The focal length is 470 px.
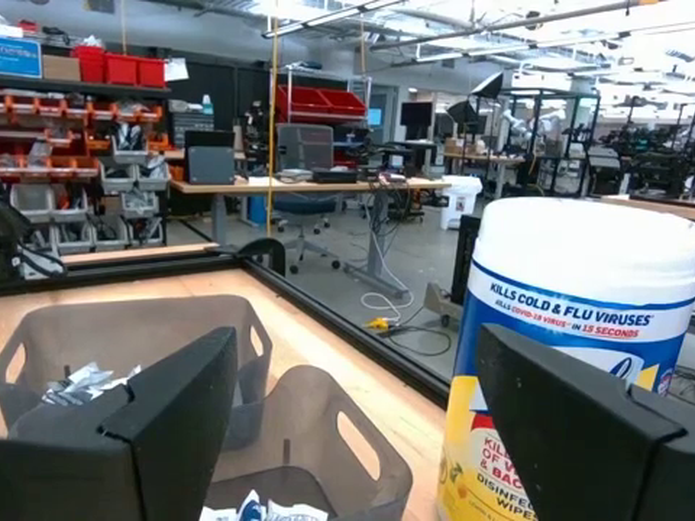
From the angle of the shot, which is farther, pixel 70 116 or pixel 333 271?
pixel 333 271

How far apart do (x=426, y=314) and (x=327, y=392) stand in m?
2.423

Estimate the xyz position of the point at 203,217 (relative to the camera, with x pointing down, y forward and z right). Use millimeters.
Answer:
(-338, 3617, -1145)

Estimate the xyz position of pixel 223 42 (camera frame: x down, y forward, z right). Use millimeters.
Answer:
(-2190, 4594, -1249)

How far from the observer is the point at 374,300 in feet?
9.447

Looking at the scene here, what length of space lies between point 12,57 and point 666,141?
5.301 meters

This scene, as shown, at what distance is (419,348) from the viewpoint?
2343mm

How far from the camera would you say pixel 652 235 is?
218mm

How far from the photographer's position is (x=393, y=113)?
511.9 cm

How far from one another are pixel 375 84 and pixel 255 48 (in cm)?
132.6

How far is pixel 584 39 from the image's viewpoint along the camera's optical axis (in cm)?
499.1

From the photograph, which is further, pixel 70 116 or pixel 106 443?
pixel 70 116

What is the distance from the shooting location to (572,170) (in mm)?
4776

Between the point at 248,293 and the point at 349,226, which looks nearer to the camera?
the point at 248,293

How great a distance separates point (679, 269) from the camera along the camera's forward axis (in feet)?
0.706

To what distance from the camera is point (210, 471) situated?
8.6cm

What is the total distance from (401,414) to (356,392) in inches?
1.92

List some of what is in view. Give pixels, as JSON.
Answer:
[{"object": "tub", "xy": [582, 348]}]
